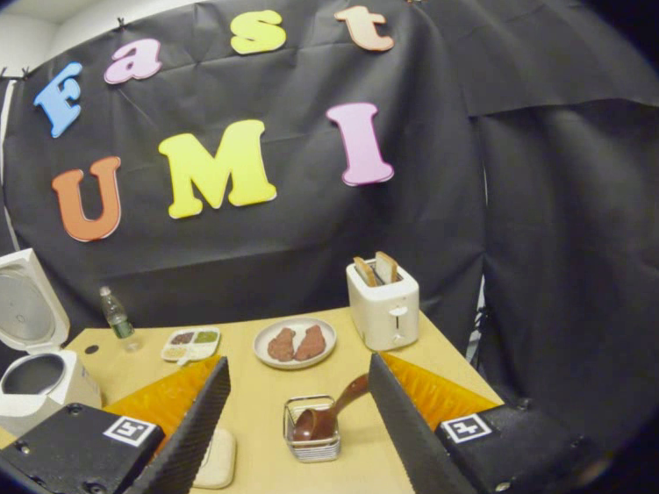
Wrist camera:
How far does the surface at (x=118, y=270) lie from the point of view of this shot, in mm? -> 785
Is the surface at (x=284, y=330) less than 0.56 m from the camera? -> No.
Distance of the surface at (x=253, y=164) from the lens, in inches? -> 32.9
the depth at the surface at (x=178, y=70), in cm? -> 70.1
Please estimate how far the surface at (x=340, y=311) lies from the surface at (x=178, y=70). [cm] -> 107.5
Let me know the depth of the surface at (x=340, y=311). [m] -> 0.805
